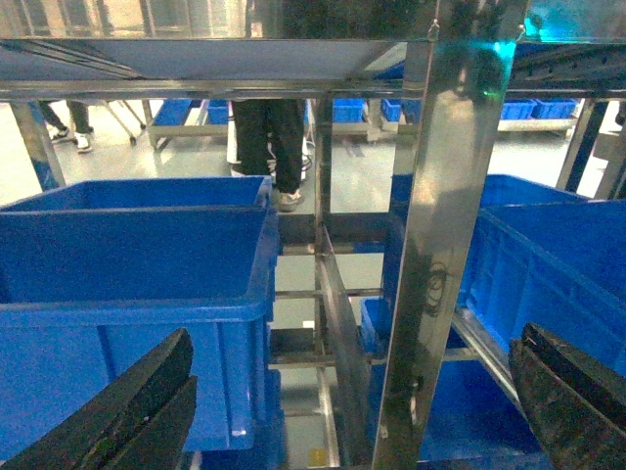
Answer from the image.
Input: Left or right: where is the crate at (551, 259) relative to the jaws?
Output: right
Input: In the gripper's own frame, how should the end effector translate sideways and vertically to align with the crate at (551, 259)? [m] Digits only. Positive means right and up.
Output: [0.248, -0.166]
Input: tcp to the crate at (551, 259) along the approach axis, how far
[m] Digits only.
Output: 0.291
